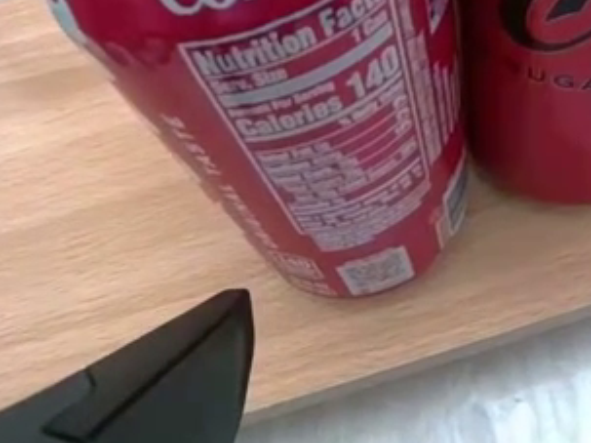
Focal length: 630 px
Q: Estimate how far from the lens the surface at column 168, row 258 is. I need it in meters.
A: The distance from the camera to the surface at column 168, row 258 is 0.197 meters.
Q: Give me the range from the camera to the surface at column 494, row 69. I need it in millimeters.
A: From the viewpoint of this photo, the surface at column 494, row 69 is 128 millimeters away.
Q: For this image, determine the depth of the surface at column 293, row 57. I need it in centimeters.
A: The estimated depth of the surface at column 293, row 57 from the camera is 9.2 centimeters.
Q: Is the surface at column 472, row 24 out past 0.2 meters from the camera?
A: No.
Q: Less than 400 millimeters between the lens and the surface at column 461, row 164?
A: Yes.
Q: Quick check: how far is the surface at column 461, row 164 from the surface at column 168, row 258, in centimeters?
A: The surface at column 461, row 164 and the surface at column 168, row 258 sit about 9.3 centimeters from each other.
